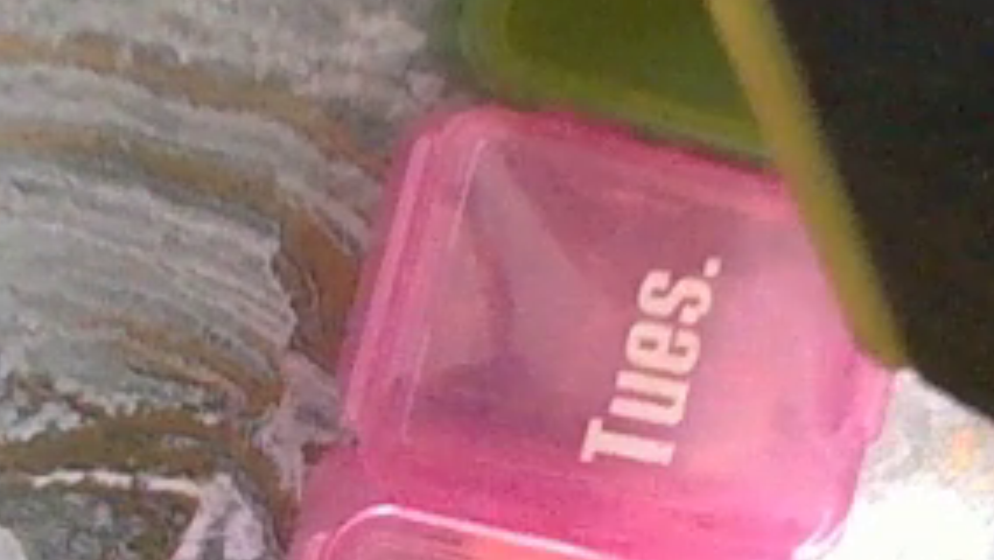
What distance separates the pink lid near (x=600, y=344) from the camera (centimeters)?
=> approx. 10.0 centimetres
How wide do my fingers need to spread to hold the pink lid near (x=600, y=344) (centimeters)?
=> approx. 4.1 centimetres
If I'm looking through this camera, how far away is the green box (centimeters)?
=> approx. 9.5 centimetres
